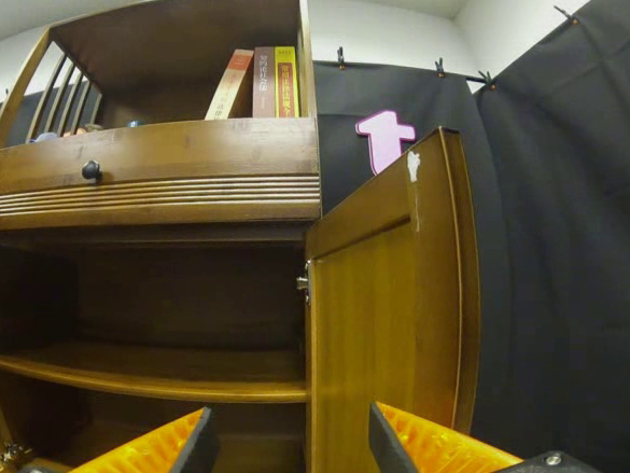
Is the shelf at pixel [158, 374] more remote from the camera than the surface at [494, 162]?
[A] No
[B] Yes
[A] No
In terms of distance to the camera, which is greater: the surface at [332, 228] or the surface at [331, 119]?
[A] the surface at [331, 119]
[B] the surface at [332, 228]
[A] the surface at [331, 119]
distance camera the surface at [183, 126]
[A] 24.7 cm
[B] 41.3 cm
[B] 41.3 cm
